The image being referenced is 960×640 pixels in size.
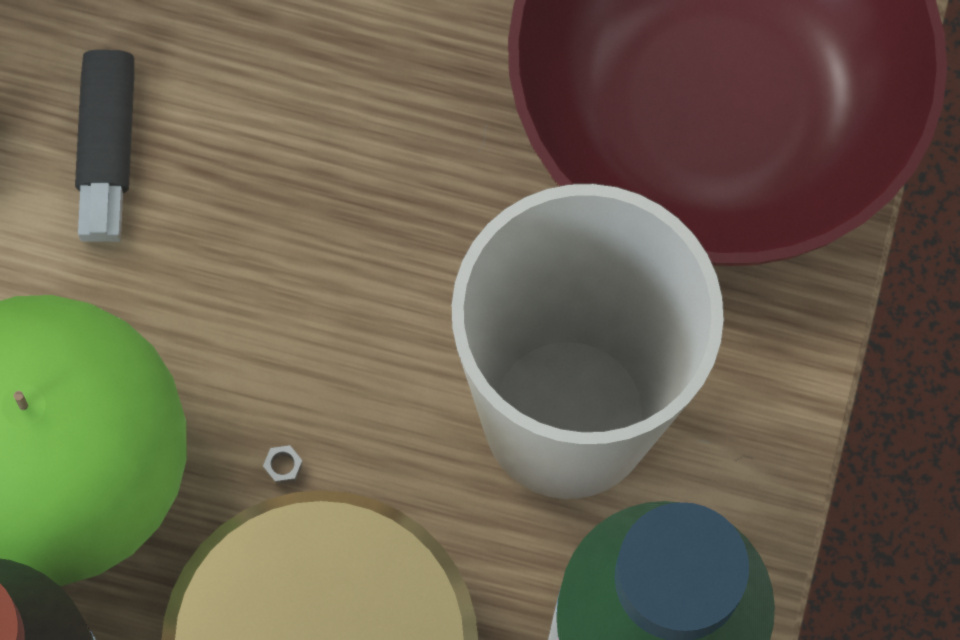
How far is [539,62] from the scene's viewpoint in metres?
0.860

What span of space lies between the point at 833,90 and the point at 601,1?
0.240 feet

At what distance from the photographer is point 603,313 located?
0.828 meters

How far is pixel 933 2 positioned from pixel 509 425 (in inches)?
7.67

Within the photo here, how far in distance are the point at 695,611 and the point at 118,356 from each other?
189 mm

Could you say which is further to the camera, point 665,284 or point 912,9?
point 912,9

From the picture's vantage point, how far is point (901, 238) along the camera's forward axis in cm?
161.4

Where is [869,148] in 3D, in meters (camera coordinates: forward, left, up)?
(0.861, -0.113, 0.050)

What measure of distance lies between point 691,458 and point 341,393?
0.333 feet

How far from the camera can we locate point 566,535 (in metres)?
0.840

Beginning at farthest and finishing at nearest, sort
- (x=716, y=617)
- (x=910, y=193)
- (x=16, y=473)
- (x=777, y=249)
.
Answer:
(x=910, y=193), (x=777, y=249), (x=16, y=473), (x=716, y=617)

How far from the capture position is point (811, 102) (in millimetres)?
875

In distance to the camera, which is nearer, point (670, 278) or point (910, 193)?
point (670, 278)

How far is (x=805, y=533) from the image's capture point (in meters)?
0.841

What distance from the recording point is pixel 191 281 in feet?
2.818

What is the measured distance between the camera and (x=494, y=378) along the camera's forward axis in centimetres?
83.5

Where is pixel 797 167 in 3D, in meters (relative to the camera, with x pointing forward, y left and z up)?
(0.869, -0.093, 0.044)
